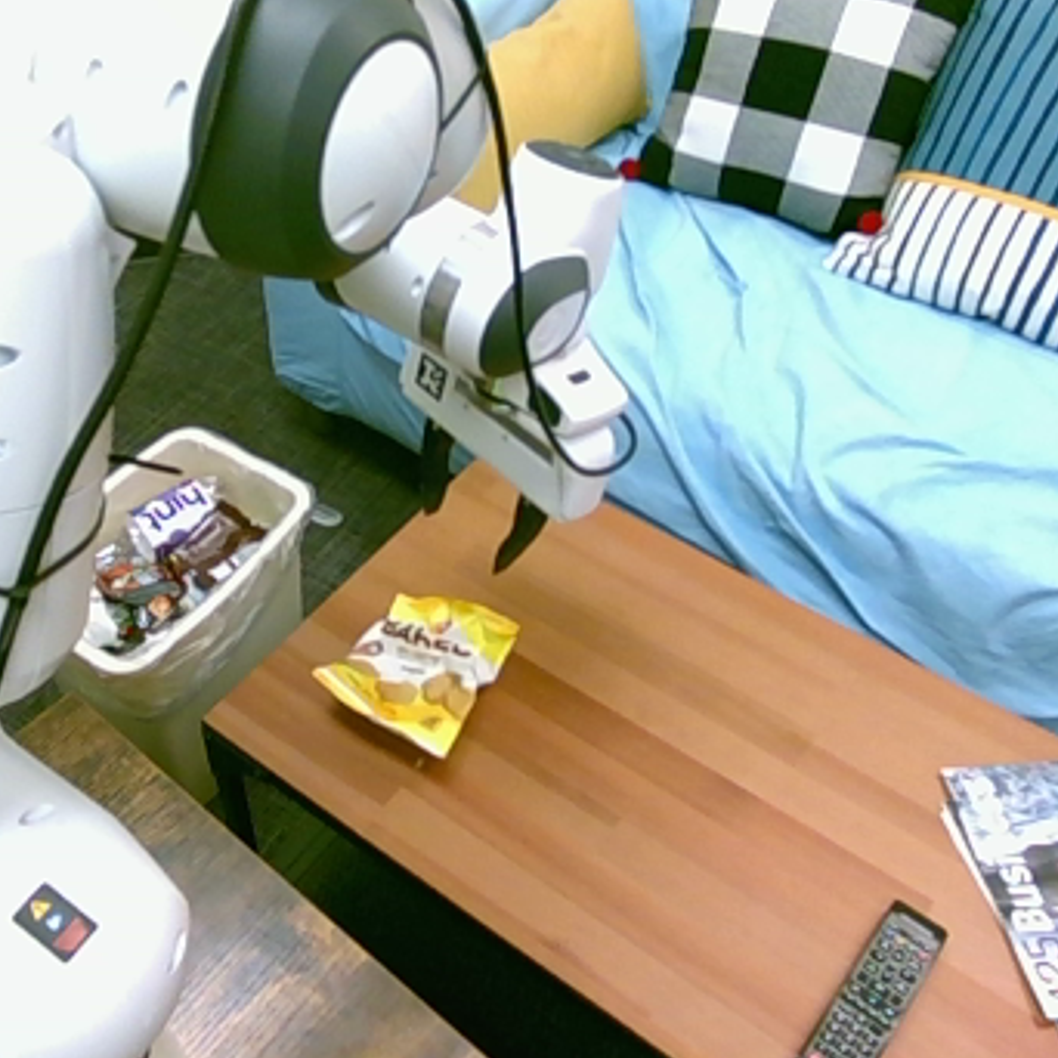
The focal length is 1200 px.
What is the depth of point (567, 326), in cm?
78.6
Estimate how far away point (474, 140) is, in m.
0.555
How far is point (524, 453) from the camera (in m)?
0.906
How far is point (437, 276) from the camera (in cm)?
74.9
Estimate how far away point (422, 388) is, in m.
0.975
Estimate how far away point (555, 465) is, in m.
0.885
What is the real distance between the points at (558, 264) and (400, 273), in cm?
9.9
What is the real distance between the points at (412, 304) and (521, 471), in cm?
20.1
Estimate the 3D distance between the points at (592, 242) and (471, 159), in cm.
25.2
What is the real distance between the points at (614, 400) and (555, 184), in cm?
16.9
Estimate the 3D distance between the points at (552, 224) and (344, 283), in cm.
13.9
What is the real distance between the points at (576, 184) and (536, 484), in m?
0.234
